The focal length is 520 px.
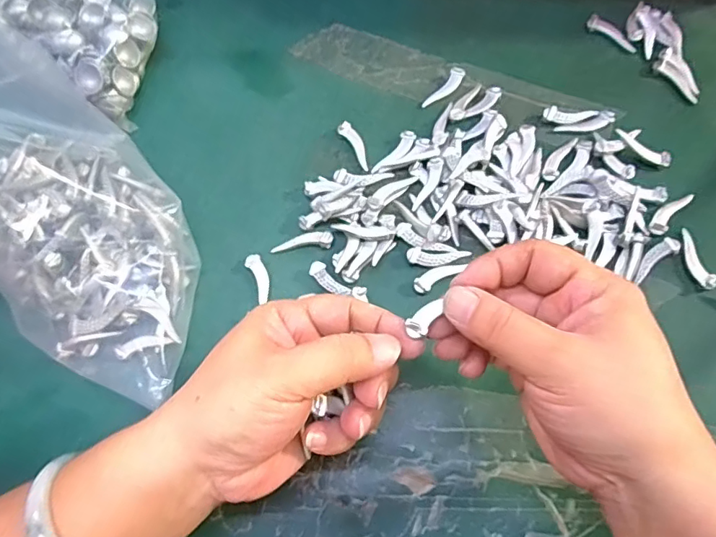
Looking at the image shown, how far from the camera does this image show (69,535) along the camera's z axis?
7.85 inches

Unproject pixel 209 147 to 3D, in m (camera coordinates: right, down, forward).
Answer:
(-0.103, -0.084, 0.360)

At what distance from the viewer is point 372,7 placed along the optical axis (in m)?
0.403

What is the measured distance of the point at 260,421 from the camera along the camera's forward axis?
0.659 feet

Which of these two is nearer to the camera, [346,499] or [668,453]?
[668,453]

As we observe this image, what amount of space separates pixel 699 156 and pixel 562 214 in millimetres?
105

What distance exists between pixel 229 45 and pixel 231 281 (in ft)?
0.646

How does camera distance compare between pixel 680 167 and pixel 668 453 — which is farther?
pixel 680 167

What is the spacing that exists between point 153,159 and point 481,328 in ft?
0.842

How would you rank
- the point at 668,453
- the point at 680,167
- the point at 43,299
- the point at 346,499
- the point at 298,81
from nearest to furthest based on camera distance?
the point at 668,453
the point at 346,499
the point at 43,299
the point at 680,167
the point at 298,81

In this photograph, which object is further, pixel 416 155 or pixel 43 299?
pixel 416 155

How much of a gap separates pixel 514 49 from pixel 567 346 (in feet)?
0.879

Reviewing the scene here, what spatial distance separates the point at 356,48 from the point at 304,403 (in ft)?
0.933

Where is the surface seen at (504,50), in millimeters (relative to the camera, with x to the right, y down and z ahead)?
(107, -159, 384)

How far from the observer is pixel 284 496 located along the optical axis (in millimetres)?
270

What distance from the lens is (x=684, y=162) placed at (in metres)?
0.341

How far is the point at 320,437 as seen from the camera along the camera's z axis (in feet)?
0.746

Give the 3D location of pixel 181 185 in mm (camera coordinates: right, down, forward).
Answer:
(-119, -56, 345)

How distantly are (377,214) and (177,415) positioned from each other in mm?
177

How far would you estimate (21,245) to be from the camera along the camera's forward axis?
0.986 feet

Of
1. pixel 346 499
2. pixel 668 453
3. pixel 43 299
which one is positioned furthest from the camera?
pixel 43 299

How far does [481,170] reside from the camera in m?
0.340

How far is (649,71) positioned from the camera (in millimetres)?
370
